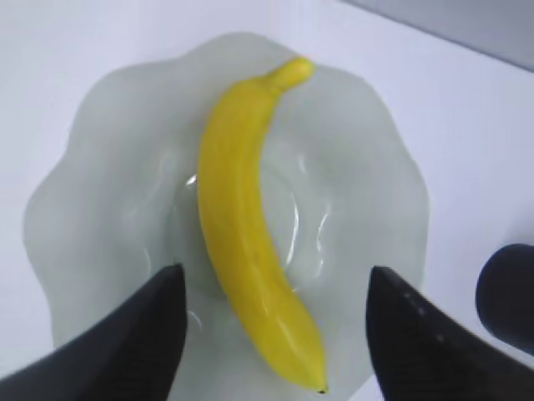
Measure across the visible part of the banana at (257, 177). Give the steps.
True size ≈ 16.5 cm
Opposite edges: (253, 78), (265, 360)
Size in the image = √((265 - 253)² + (360 - 78)²) = 282 px
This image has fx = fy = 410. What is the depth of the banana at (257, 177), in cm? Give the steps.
Depth = focal length · true size / size in the image = 410 · 16.5 / 282 = 24.0 cm
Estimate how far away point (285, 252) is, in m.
0.284
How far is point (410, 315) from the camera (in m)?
0.090
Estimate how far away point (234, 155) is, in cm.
23.0
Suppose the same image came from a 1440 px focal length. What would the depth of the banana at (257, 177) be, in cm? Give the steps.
Depth = focal length · true size / size in the image = 1440 · 16.5 / 282 = 84.3 cm
